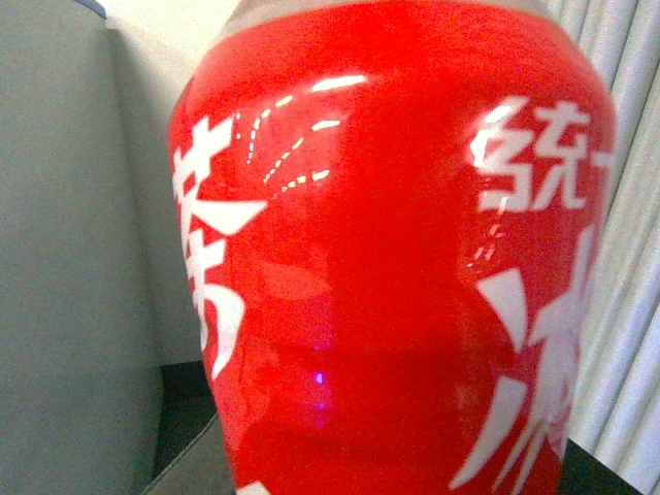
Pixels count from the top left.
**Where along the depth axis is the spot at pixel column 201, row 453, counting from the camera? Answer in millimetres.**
73 mm.

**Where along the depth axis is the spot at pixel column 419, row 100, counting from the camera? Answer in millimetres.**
68 mm.

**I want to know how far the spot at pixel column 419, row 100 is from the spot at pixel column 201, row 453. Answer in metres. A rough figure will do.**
Approximately 0.07 m.

